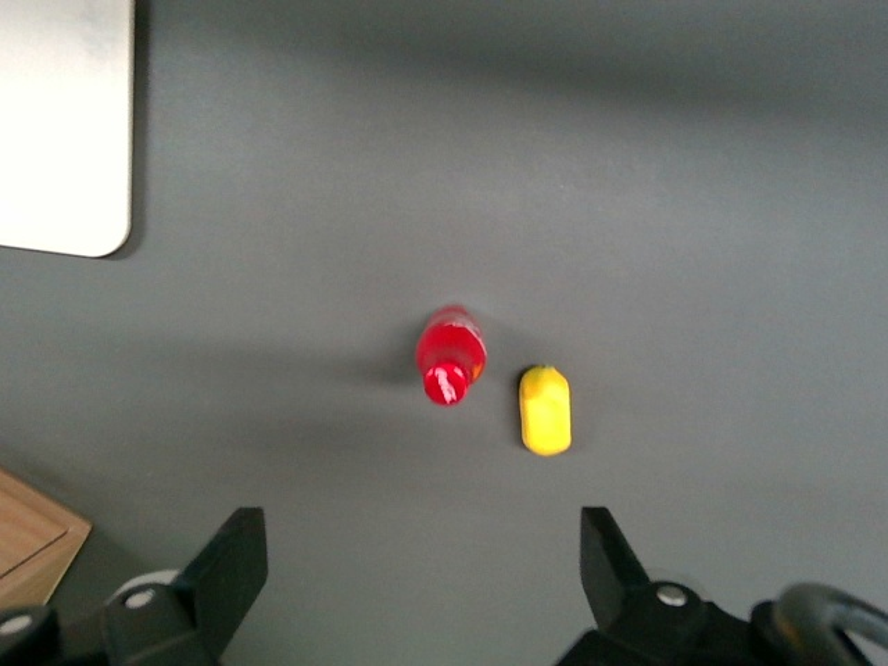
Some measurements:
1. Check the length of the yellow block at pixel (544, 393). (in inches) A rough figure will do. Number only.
3
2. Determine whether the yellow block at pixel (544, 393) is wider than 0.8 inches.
Yes.
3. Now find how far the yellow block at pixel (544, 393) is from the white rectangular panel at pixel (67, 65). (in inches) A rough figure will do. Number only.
20
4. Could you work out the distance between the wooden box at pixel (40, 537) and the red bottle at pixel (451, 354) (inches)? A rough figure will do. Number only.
18
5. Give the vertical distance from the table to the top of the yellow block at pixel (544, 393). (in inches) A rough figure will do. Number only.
2
